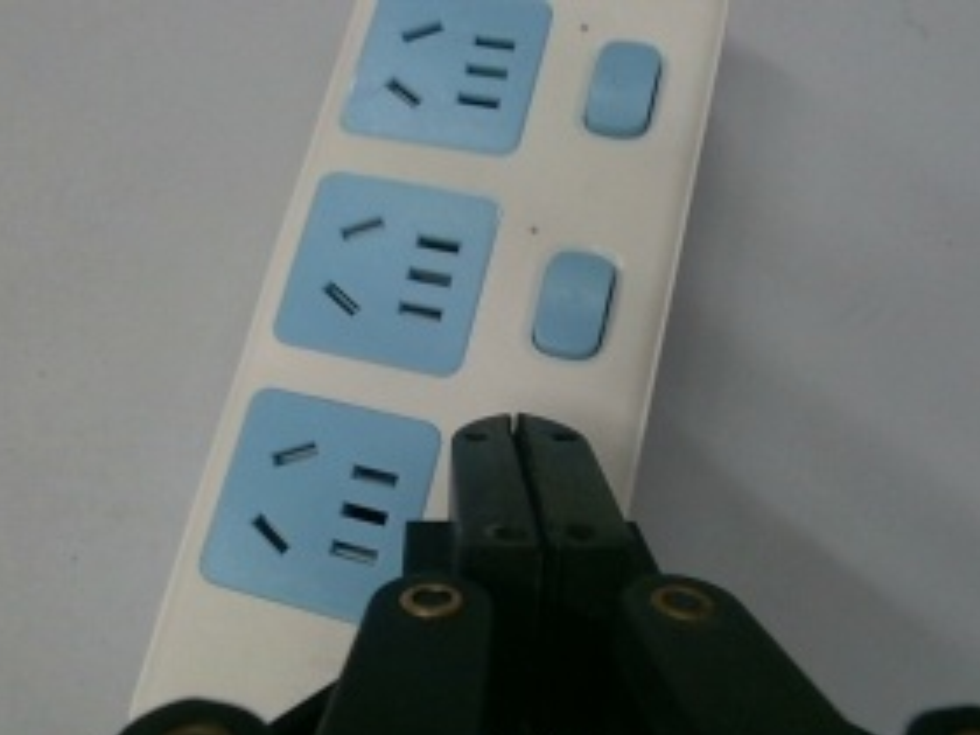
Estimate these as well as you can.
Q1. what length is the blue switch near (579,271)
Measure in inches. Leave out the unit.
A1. 0.7

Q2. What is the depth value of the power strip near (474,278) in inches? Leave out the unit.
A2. 5.1

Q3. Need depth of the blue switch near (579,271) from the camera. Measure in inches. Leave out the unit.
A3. 5.0

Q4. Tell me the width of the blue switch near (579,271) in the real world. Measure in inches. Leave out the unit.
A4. 0.4

